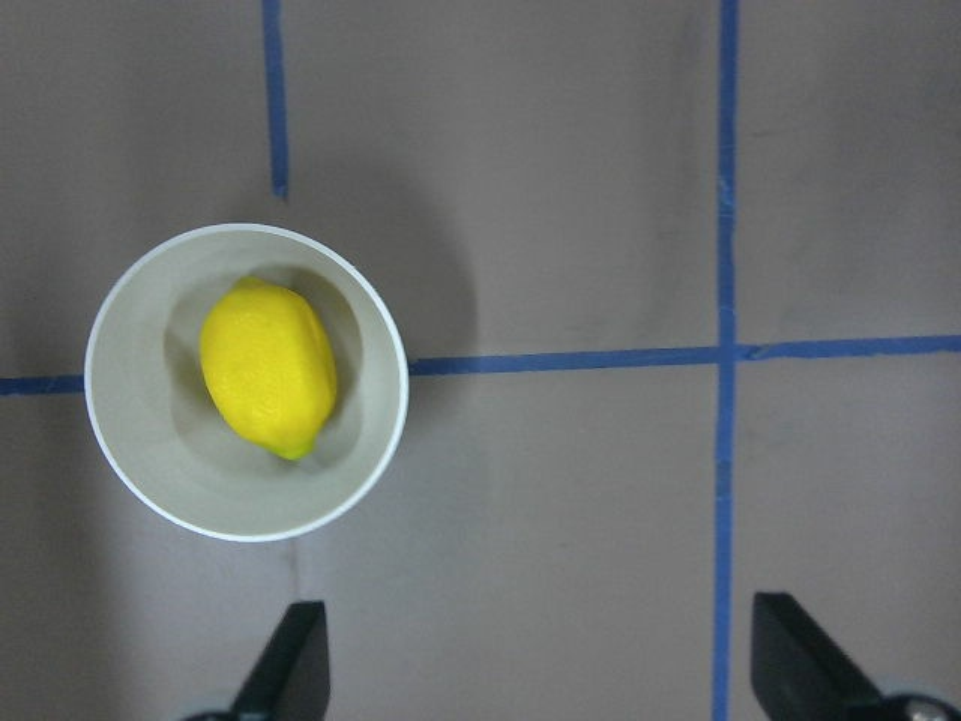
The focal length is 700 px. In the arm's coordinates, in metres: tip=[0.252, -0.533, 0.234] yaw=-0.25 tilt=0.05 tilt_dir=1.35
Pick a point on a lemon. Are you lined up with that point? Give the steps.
Lemon: at (268, 368)
Spot straight below the gripper: (506, 435)
Error right in the picture ~ -0.116 m
Error up in the picture ~ 0.046 m
Picture right, in the arm's axes = (cos(yaw), sin(yaw)) = (cos(-0.25), sin(-0.25)) = (0.969, -0.247)
Picture up, in the arm's axes = (-sin(yaw), cos(yaw)) = (0.247, 0.969)
Move = error right * picture right + error up * picture up = -0.116 * (0.969, -0.247) + 0.046 * (0.247, 0.969) = (-0.101, 0.073) m
New position = tip + move = (0.252, -0.533) + (-0.101, 0.073) = (0.151, -0.460) m
Distance to move = sqrt((-0.101)**2 + 0.073**2) = 0.125 m
Lined up (within 0.02 m)? 0.125 >= 0.02, so no
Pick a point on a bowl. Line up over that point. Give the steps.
Bowl: at (165, 439)
Spot straight below the gripper: (506, 435)
Error right in the picture ~ -0.176 m
Error up in the picture ~ 0.010 m
Picture right, in the arm's axes = (cos(yaw), sin(yaw)) = (cos(-0.25), sin(-0.25)) = (0.969, -0.247)
Picture up, in the arm's axes = (-sin(yaw), cos(yaw)) = (0.247, 0.969)
Move = error right * picture right + error up * picture up = -0.176 * (0.969, -0.247) + 0.010 * (0.247, 0.969) = (-0.168, 0.053) m
New position = tip + move = (0.252, -0.533) + (-0.168, 0.053) = (0.084, -0.480) m
Distance to move = sqrt((-0.168)**2 + 0.053**2) = 0.176 m
Lined up before moving (within 0.02 m)? 0.176 >= 0.02, so no
